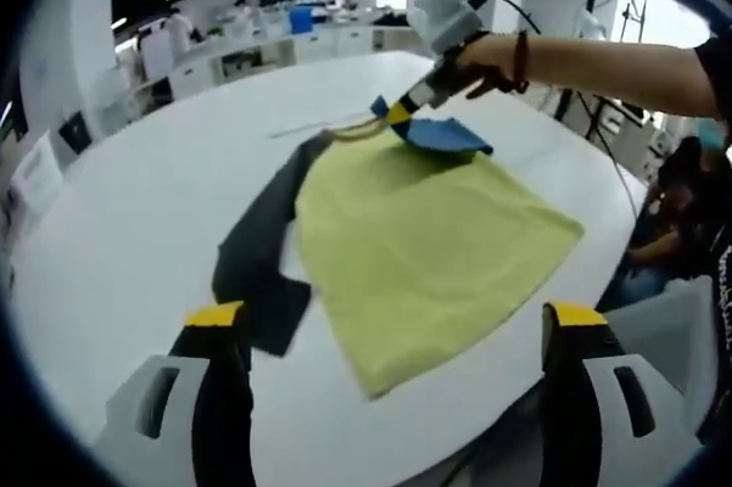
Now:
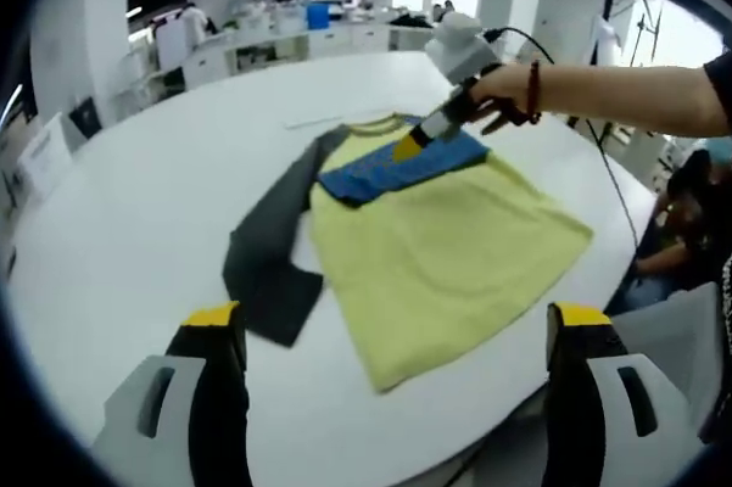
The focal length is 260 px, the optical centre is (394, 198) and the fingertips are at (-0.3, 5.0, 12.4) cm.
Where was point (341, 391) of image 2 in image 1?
[333, 399]
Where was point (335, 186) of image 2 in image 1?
[320, 194]
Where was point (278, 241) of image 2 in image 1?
[265, 252]
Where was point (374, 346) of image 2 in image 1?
[364, 353]
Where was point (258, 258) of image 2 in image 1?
[247, 270]
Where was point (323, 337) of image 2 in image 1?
[313, 346]
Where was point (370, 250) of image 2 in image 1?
[357, 257]
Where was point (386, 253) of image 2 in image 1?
[373, 259]
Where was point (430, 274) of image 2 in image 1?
[418, 278]
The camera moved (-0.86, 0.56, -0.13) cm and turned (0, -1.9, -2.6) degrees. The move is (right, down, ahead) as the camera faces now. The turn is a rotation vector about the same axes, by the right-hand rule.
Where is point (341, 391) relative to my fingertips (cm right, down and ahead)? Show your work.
Match in image 1: (333, 399)
Lens distortion: too large to triangulate
Depth ≈ 17.2 cm
Right of the camera ≈ -4.5 cm
Down from the camera ≈ 16.4 cm
Offset = (right, down, depth) − fingertips = (-4.5, 16.4, 17.2) − (-0.3, 5.0, 12.4) = (-4.2, 11.4, 4.8) cm
Between the fingers? no
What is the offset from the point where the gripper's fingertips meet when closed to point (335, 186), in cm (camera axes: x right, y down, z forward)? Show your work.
Match in image 1: (320, 194)
Lens distortion: small
Corrected for the turn = (320, 194) rotated by (0, 1.9, 2.6) degrees = (329, 191)
Disparity in x = 329 − 335 = -6 px, too small to triangulate
Depth ≈ 35.3 cm
Right of the camera ≈ -8.2 cm
Down from the camera ≈ -1.7 cm
Offset = (right, down, depth) − fingertips = (-8.2, -1.7, 35.3) − (-0.3, 5.0, 12.4) = (-7.9, -6.7, 22.9) cm
Between the fingers? no
